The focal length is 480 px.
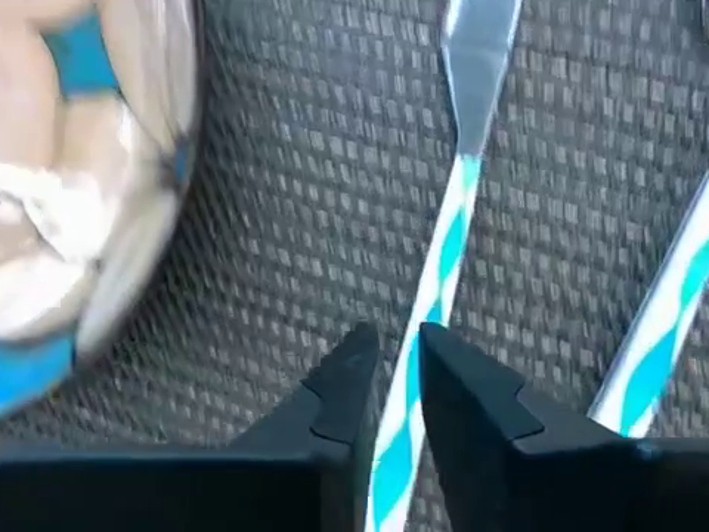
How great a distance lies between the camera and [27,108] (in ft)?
0.498

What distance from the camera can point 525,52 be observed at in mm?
129

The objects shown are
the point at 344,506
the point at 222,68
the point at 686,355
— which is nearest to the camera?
the point at 344,506

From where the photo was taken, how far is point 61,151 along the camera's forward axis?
149mm

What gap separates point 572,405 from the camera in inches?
5.20

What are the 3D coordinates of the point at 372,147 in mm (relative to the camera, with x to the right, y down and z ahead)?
(5, -35, 140)

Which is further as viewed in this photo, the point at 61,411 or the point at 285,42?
the point at 61,411

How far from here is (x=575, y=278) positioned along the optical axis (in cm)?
13.0

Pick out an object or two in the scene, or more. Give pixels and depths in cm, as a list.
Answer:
- spoon [706, 238]: 12.0 cm
- knife [449, 251]: 13.5 cm

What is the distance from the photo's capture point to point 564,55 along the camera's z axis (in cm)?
12.7

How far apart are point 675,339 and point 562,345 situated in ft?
0.090

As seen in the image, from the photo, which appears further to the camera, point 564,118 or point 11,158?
point 11,158

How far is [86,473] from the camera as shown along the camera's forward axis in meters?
0.034

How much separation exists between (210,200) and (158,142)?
24 millimetres

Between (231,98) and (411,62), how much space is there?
0.056 m

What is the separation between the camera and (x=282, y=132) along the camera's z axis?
0.146 metres

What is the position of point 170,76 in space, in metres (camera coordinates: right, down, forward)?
(-0.050, -0.051, 0.130)

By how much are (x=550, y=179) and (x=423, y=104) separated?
0.041 meters
